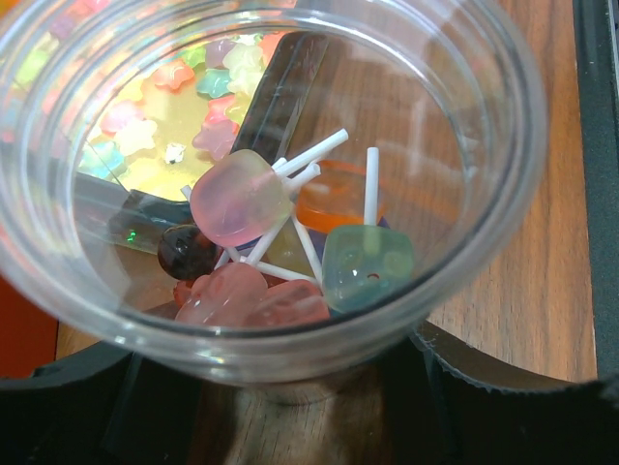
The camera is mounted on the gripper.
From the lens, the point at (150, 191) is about 171 mm away.
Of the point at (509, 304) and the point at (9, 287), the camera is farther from the point at (509, 304).
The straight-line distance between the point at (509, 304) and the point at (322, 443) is 93 mm.
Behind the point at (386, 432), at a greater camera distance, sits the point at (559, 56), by 89 mm.
